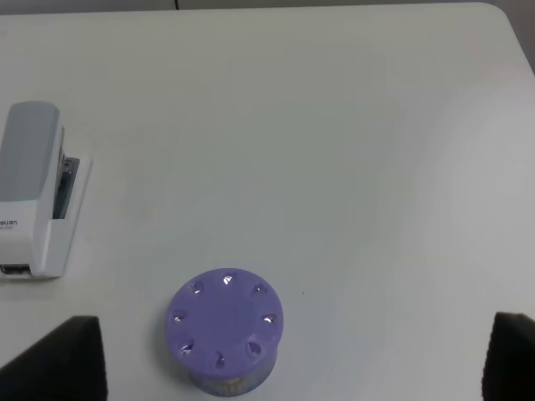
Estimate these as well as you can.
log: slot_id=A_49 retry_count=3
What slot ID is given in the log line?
A_49
Give the straight-line distance between the purple tub located at [225, 329] and the tool tip. Measure in cm.
23.4 centimetres
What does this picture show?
It shows a stapler and a round purple object on a light-coloured table, with dark gripper tips at the lower corners.
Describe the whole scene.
A pale, smooth tabletop fills most of the view. A grey and white stapler sits at the left edge, and a round purple object with small teardrop-shaped marks around its top is near the bottom. Dark gripper tips show in the two lower corners.
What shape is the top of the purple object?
Its top is round, like a disc.
